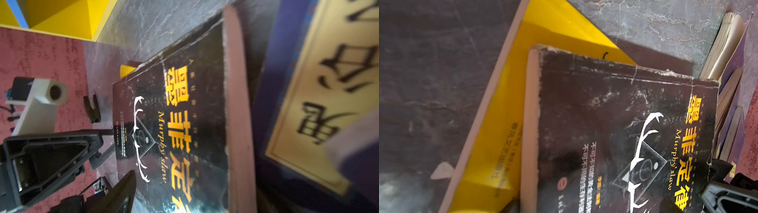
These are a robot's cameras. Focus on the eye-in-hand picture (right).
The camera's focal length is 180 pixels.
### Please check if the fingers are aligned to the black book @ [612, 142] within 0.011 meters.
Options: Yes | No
No

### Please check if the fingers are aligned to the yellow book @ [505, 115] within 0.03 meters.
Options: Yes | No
No

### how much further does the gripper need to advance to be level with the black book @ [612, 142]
2.6 centimeters

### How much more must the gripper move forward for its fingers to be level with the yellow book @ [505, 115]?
1.0 centimeters

